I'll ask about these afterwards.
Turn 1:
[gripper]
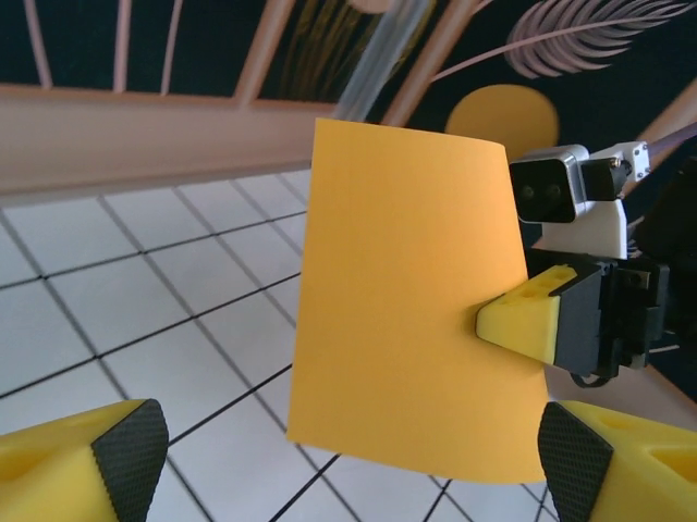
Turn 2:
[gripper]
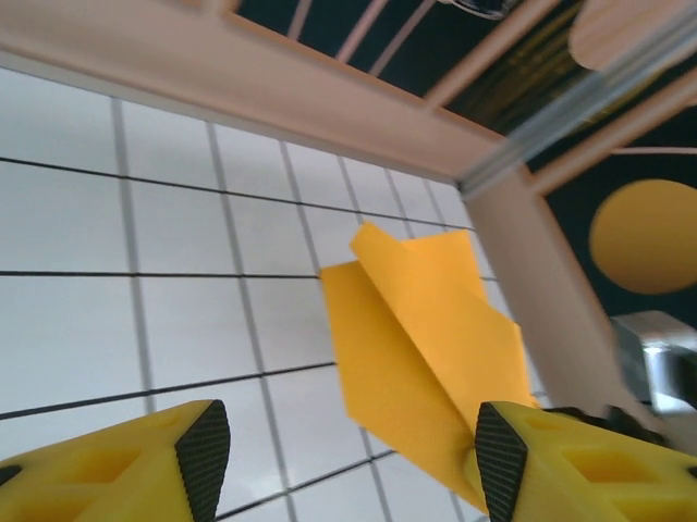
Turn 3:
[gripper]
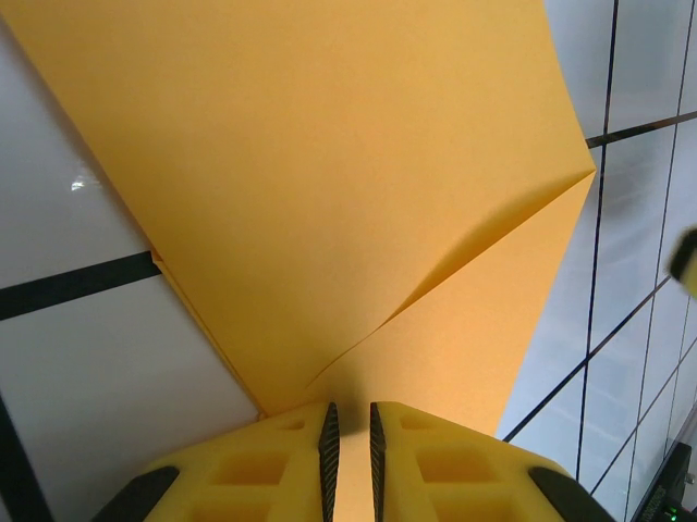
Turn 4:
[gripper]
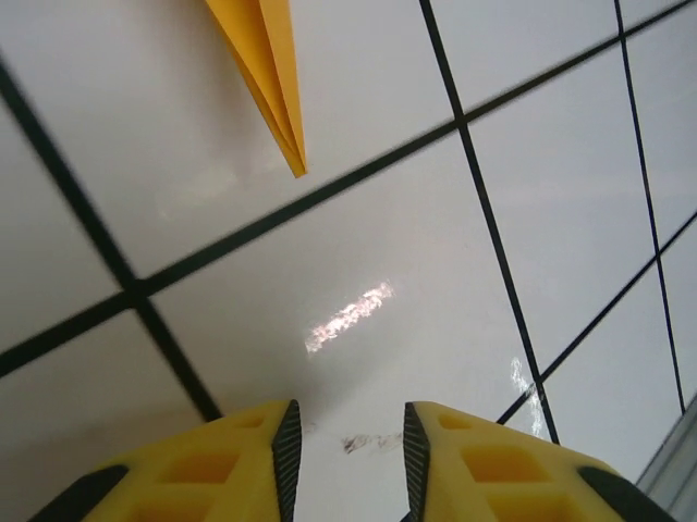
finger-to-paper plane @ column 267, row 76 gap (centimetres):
7.1
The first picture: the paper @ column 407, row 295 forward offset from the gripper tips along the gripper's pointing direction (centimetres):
12.4
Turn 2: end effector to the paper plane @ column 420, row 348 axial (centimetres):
11.4
